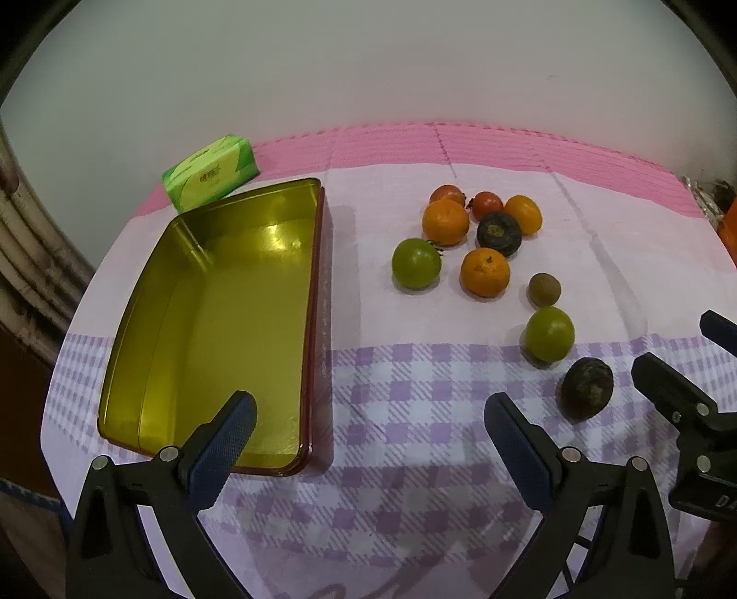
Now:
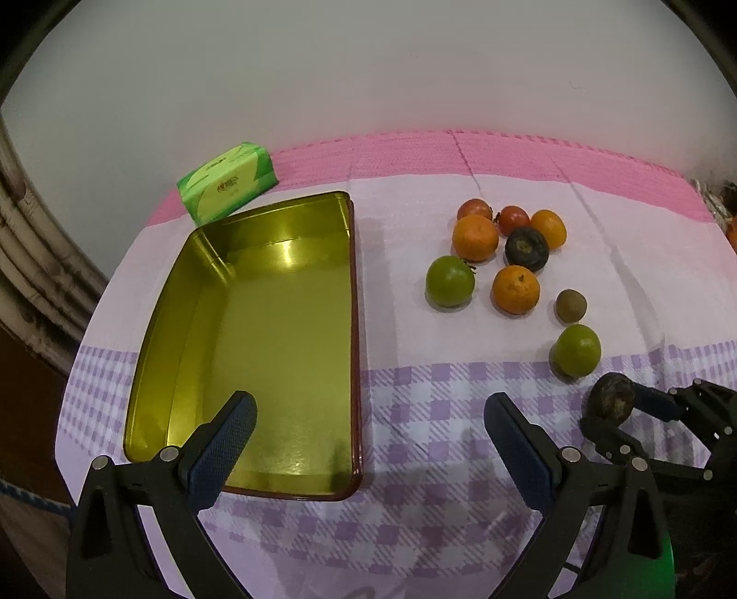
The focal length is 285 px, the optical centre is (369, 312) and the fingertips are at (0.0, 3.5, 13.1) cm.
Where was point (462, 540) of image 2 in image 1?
[421, 528]
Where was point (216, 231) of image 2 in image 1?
[195, 219]
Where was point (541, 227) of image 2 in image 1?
[515, 212]
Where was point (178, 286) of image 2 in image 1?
[156, 272]
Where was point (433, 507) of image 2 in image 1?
[391, 492]
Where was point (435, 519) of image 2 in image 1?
[392, 504]
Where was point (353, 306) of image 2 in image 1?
[312, 290]
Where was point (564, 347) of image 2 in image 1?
[535, 330]
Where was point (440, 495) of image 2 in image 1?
[398, 479]
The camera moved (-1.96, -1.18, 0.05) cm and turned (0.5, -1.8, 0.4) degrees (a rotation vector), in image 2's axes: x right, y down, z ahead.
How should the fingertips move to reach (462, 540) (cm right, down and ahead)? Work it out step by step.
Match in image 1: (421, 528)
Lens distortion: too large to triangulate
Depth by eye ≈ 11.6 cm
Right of the camera ≈ 5.3 cm
Down from the camera ≈ 12.9 cm
Offset = (right, down, depth) - fingertips = (5.3, 12.9, 11.6) - (0.0, 3.5, 13.1) = (5.3, 9.4, -1.5) cm
Between the fingers? no
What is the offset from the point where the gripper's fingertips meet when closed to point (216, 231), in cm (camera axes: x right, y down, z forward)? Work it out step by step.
Match in image 1: (195, 219)
Lens distortion: too large to triangulate
Depth by eye ≈ 25.7 cm
Right of the camera ≈ -16.0 cm
Down from the camera ≈ -8.4 cm
Offset = (right, down, depth) - fingertips = (-16.0, -8.4, 25.7) - (0.0, 3.5, 13.1) = (-16.0, -11.9, 12.6) cm
Between the fingers? no
